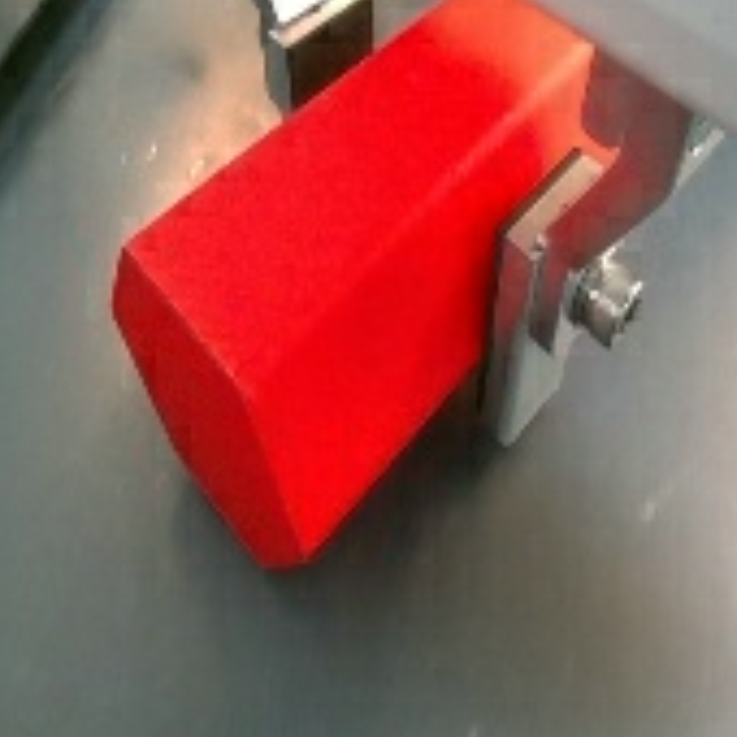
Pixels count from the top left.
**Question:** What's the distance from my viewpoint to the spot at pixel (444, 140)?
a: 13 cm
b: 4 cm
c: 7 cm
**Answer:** a

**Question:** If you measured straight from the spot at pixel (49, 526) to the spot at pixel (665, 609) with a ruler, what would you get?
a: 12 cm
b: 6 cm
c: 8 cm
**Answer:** a

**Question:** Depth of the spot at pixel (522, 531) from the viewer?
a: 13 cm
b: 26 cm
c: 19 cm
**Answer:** a

